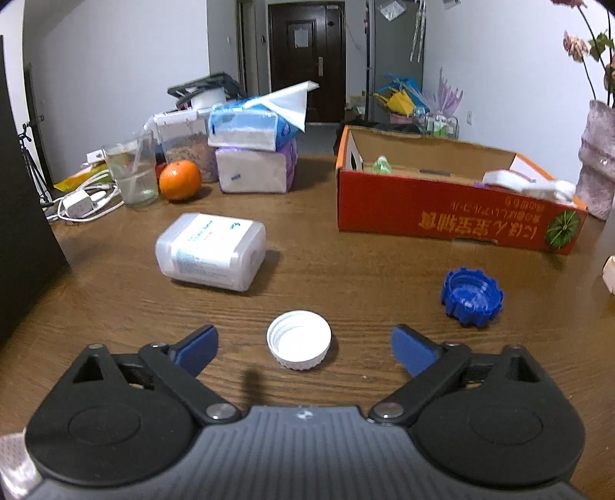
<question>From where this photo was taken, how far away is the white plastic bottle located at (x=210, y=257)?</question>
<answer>21.7 cm</answer>
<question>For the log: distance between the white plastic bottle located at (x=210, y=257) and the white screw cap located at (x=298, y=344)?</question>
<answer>9.8 cm</answer>
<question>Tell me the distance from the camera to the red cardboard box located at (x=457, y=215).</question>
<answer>27.0 cm</answer>
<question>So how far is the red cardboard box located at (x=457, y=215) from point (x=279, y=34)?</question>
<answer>469.6 cm</answer>
